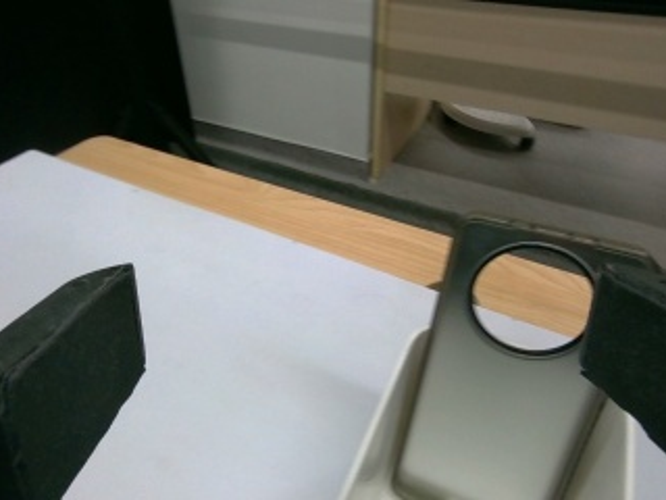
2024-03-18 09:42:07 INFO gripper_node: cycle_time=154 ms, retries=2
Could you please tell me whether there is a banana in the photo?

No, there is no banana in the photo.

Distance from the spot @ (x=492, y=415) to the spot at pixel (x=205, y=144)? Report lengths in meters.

about 1.814 m

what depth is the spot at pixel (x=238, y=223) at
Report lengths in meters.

about 0.452 m

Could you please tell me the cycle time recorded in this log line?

The recorded cycle time is 154 ms.

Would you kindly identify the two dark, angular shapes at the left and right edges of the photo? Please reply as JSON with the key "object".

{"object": "gripper fingers"}

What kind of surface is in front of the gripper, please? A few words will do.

A white-topped table with a wooden edge

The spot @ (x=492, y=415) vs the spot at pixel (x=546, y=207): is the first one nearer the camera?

yes

